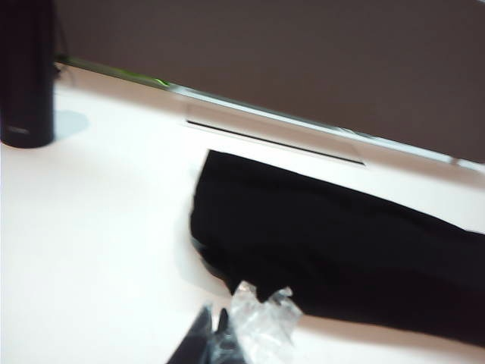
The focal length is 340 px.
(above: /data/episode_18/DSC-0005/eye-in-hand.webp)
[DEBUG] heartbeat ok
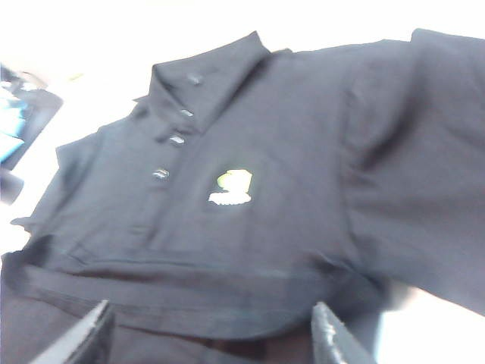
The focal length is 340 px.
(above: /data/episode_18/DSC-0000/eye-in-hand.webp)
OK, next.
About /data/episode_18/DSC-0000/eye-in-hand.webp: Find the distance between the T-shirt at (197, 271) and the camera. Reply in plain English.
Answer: 11.2 in from the camera.
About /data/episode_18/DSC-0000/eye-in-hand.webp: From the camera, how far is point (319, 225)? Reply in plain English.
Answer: 9.6 in or so.
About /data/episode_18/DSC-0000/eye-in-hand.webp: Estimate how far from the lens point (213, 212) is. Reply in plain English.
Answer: Roughly 12.3 in from the viewpoint.
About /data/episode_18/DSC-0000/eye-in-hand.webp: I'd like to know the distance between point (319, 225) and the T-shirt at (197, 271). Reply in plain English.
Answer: approx 4.3 in
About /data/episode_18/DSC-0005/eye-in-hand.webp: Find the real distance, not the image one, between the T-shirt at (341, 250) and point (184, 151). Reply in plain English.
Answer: Somewhere around 10.9 in.
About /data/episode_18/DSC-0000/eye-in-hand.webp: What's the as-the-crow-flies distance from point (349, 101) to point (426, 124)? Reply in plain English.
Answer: Roughly 2.8 in.
